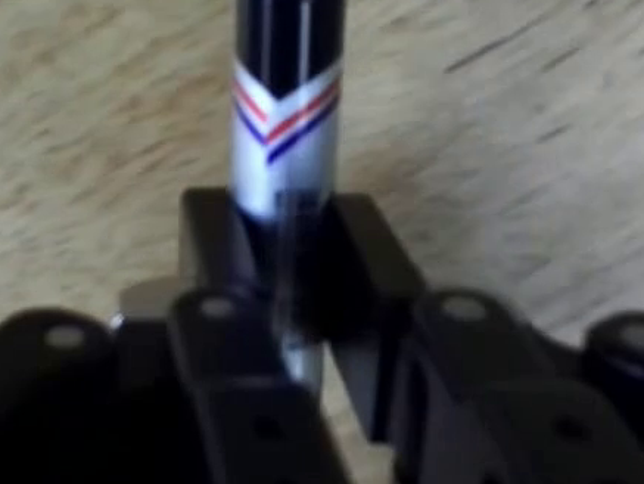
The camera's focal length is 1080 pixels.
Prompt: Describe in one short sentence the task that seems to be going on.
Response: The gripper seems to be grasping a marker or pen over a wooden surface.

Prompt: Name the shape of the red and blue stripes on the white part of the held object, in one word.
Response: Chevron

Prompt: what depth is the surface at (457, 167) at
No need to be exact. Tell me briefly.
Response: Around 199 millimetres.

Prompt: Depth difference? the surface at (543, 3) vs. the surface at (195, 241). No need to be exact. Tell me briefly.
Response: Depth difference is 43 millimetres.

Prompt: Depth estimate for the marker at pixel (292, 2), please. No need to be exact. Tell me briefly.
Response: Roughly 147 millimetres from the viewpoint.

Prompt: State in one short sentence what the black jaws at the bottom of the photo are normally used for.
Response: They are used for gripping and holding objects.

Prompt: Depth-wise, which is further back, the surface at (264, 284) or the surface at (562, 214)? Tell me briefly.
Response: The more distant is the surface at (562, 214).

